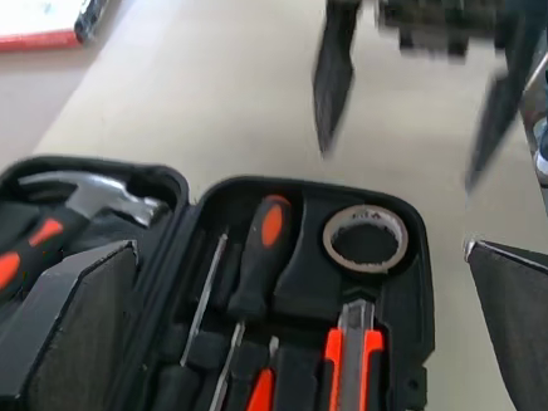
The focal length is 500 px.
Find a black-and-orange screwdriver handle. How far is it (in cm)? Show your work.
Location: (265, 255)
Edge pixels: (242, 253), (285, 264)
Size in pixels = √((285 - 242)² + (264 - 253)²) = 44 px
Real size ≈ 2.4 cm
Depth = focal length · real size / size in pixels = 500 · 2.4 / 44 = 27.3 cm
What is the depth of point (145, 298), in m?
0.254
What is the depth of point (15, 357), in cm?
6.2
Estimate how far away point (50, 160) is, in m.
0.325
